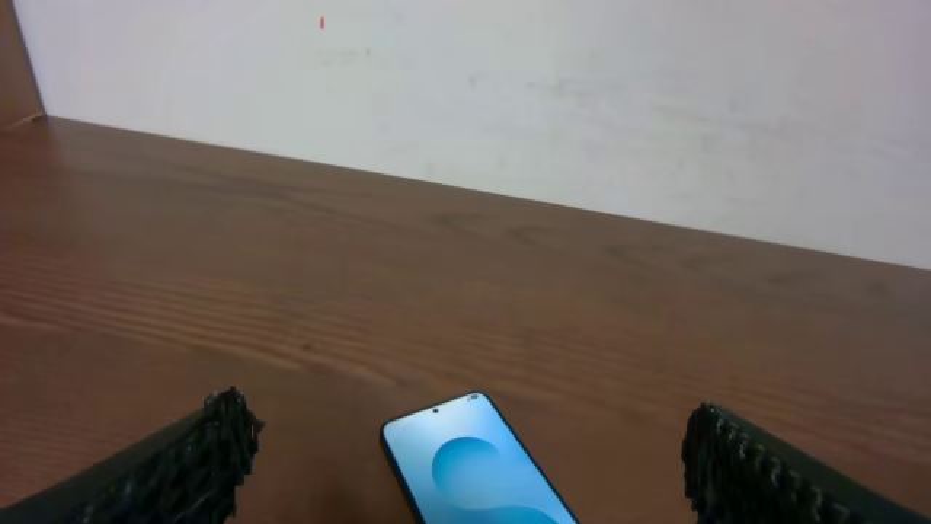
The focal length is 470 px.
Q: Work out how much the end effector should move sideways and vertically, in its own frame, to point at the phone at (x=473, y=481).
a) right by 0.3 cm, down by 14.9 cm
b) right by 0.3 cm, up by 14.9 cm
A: a
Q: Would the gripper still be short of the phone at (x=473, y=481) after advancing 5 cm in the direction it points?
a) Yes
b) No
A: a
